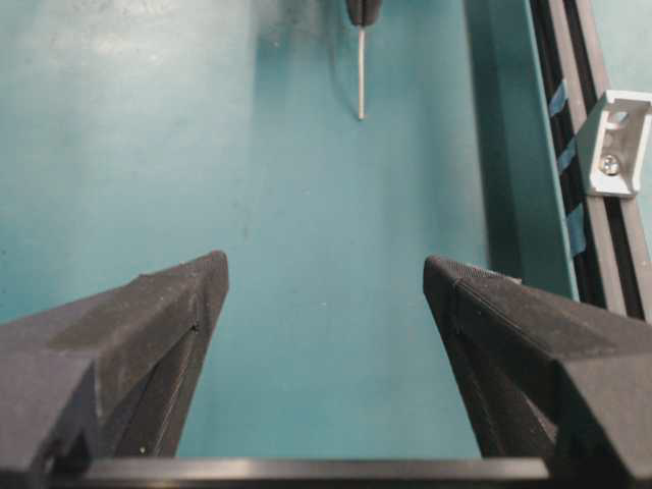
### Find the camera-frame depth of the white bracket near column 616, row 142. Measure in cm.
24.8 cm.

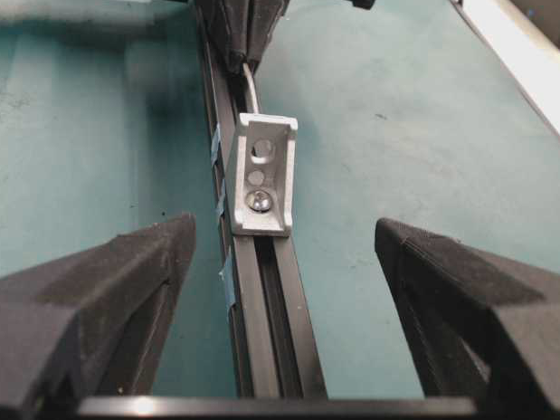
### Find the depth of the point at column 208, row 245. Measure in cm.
22.2 cm.

